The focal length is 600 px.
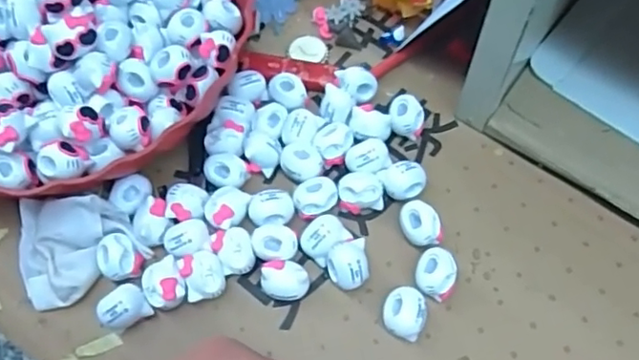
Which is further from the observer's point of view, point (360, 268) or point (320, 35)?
point (320, 35)

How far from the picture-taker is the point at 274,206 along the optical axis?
33.3 centimetres

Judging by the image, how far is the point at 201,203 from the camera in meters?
0.34

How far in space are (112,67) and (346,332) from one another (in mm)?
194

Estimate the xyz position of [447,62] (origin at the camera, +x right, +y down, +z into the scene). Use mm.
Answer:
(87, -79, 404)

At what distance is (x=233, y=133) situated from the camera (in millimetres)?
354

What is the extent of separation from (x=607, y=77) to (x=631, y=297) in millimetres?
137

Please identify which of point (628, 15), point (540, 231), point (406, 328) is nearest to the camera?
point (406, 328)

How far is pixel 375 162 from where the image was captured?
0.35 metres

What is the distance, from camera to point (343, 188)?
13.38 inches

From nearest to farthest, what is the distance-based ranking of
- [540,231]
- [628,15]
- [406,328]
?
[406,328] < [540,231] < [628,15]

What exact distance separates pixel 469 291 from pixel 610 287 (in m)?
0.08

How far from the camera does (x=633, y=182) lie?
1.129 feet

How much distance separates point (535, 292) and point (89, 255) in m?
0.24

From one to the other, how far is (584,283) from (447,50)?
169 millimetres

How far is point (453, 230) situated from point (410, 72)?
117 millimetres

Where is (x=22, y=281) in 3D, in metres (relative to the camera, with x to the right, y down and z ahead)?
(-0.165, 0.056, 0.332)

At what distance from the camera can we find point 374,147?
1.145 ft

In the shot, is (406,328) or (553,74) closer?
(406,328)

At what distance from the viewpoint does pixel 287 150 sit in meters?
0.35

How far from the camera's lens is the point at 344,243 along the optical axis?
319 millimetres

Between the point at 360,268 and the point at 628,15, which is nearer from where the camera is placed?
the point at 360,268

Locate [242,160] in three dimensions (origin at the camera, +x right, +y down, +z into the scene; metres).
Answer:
(-0.046, -0.011, 0.352)
